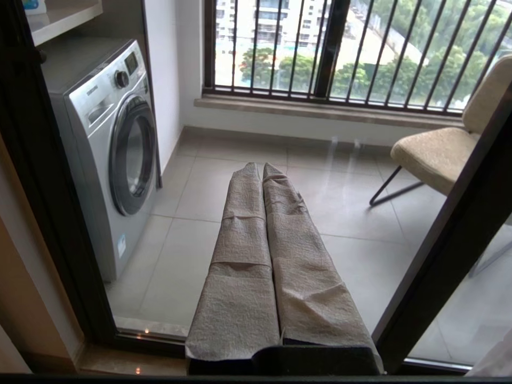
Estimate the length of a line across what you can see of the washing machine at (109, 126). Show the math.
Real size ≈ 79.6 cm
Endpoints: (85, 36), (139, 236)
Size in pixels = sqrt((139 - 85)^2 + (236 - 36)^2) = 207 px
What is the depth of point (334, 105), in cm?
201.0
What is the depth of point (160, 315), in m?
1.32
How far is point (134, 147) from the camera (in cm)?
130.2
